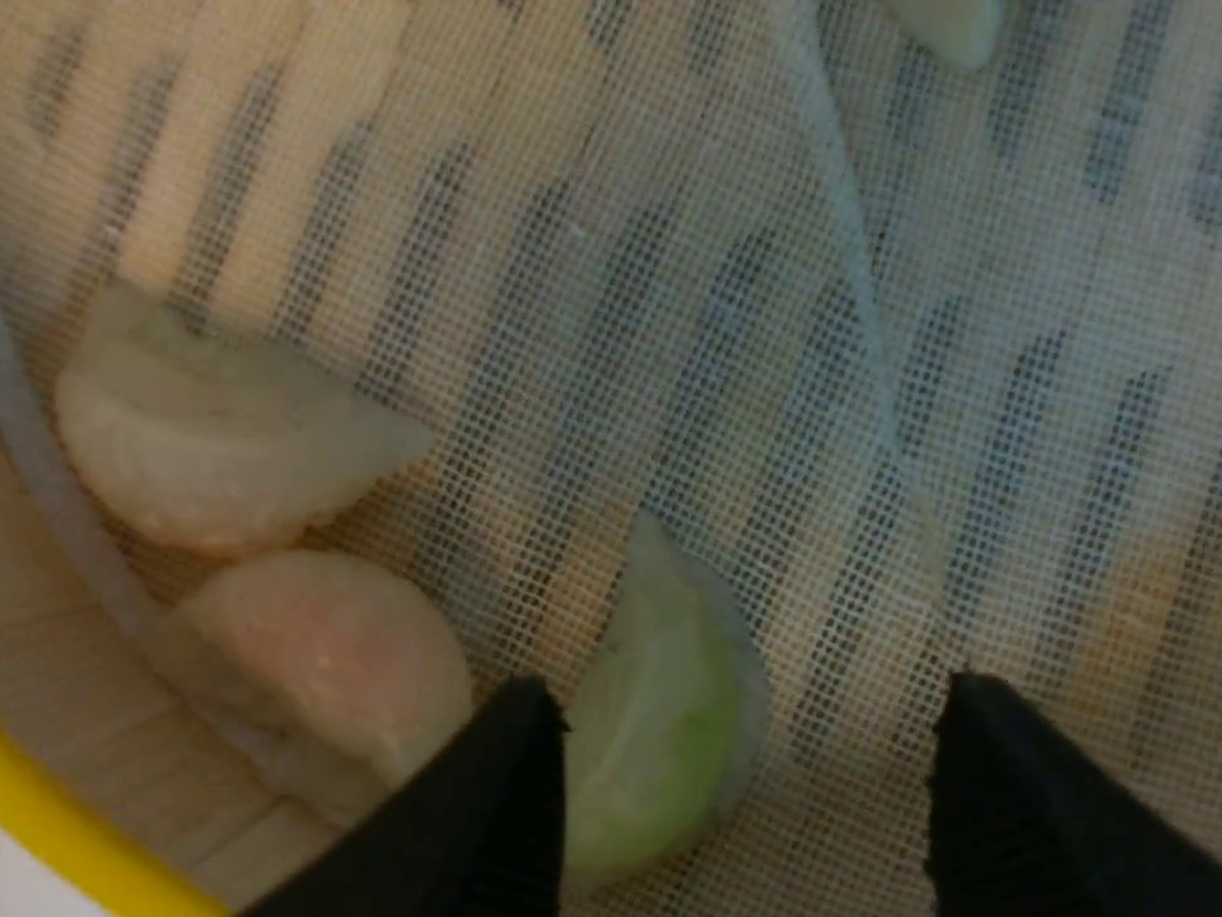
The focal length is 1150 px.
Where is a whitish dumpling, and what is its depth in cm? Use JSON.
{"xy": [223, 441], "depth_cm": 14.3}
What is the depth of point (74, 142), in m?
0.142
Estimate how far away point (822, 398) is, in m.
0.140
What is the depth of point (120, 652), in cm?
13.4
